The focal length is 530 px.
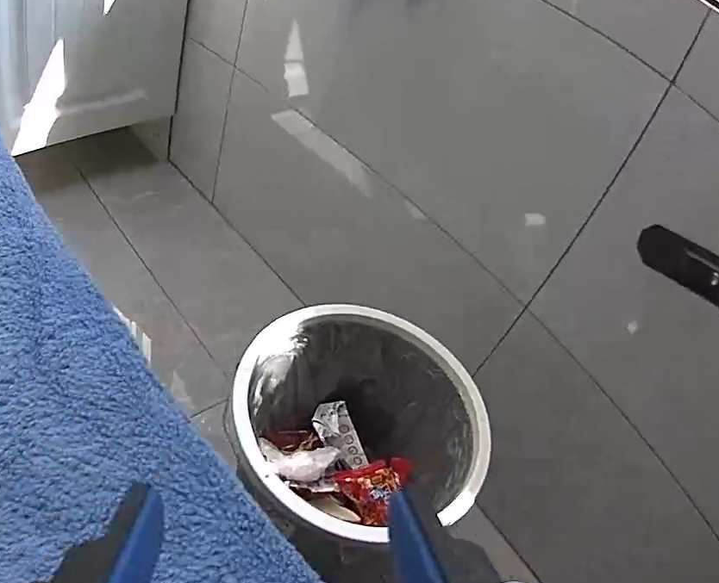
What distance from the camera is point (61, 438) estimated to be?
16.2cm

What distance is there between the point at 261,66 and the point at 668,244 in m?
0.728

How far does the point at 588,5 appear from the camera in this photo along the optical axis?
0.410 m

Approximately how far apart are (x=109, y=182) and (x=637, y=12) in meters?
0.968

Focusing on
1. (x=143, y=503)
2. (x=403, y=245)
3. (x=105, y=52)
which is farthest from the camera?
(x=105, y=52)

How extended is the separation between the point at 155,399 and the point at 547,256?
46.1 cm

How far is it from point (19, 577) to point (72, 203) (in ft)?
3.075

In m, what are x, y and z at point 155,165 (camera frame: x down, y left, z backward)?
(-0.282, 0.429, -1.062)

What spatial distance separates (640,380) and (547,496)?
0.227 metres

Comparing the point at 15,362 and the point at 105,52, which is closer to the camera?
the point at 15,362

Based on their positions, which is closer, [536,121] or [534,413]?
[536,121]

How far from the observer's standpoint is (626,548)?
55.2 centimetres

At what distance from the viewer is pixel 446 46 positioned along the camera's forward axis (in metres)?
0.539

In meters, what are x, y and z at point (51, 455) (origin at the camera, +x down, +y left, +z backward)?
(0.057, 0.108, -0.157)

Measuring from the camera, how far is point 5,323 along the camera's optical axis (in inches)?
7.32

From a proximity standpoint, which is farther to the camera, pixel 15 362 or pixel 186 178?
pixel 186 178

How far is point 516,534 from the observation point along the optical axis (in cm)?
69.3

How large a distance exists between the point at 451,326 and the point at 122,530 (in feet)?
2.031

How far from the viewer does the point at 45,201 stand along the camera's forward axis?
0.892 m

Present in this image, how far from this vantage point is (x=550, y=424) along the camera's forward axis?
60.4cm

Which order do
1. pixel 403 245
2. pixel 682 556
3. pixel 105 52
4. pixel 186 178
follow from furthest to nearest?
pixel 186 178 → pixel 105 52 → pixel 403 245 → pixel 682 556

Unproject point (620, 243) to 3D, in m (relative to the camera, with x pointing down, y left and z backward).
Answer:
(-0.053, -0.259, -0.479)

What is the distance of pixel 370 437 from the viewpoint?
631 millimetres
